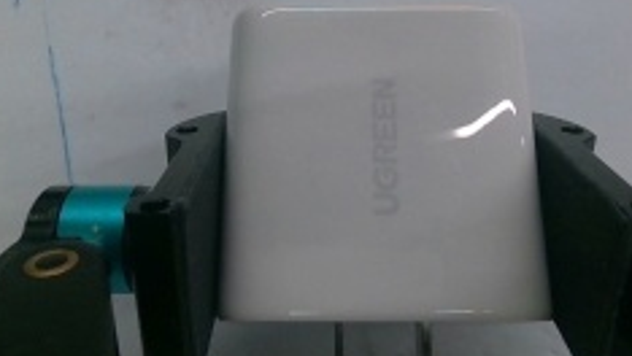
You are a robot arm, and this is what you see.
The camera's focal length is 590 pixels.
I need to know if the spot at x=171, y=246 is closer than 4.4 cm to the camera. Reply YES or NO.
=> NO.
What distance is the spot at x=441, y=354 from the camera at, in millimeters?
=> 111 mm.
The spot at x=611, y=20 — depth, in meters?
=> It's roughly 0.135 m from the lens.
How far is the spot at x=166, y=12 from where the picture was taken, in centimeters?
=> Estimated at 13.6 cm.
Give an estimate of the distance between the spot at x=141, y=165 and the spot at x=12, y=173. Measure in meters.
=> 0.027 m
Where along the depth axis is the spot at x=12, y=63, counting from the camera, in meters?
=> Around 0.132 m.
